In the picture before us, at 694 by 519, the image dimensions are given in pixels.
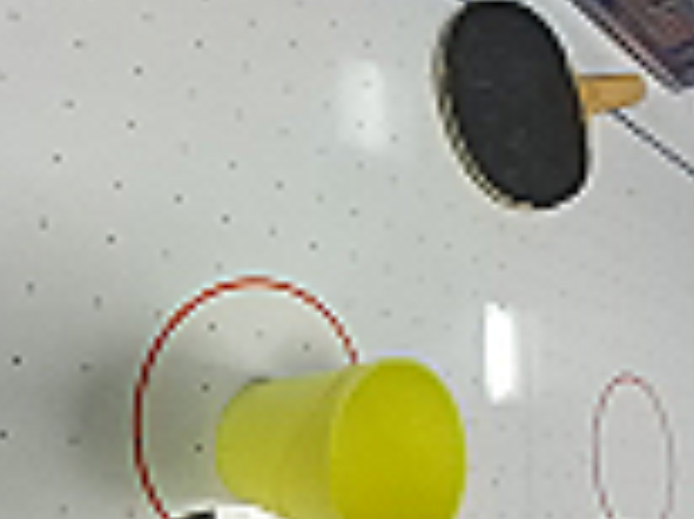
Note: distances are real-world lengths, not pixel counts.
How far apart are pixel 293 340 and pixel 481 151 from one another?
0.638ft

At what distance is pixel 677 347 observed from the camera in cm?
56.2

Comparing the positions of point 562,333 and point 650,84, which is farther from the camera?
point 650,84

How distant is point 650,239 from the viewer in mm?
562

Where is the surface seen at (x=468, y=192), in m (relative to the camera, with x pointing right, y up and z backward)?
(0.078, 0.044, -0.408)

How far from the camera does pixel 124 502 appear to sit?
9.03 inches

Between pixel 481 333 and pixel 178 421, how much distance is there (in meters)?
0.21

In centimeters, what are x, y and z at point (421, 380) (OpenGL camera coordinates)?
(2.8, -4.7, -23.9)

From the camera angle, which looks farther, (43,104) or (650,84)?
(650,84)

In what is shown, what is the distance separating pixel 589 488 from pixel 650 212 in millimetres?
263

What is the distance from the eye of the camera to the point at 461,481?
234 millimetres

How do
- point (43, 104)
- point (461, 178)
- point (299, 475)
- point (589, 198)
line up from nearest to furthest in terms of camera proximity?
point (299, 475), point (43, 104), point (461, 178), point (589, 198)

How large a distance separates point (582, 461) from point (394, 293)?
8.20 inches

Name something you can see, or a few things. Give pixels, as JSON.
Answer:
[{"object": "yellow bowl", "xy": [353, 468]}]

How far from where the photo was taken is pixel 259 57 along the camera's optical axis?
1.027ft

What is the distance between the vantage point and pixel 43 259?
22.5 cm

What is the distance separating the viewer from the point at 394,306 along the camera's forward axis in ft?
1.13

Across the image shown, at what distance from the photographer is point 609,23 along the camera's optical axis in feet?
1.85
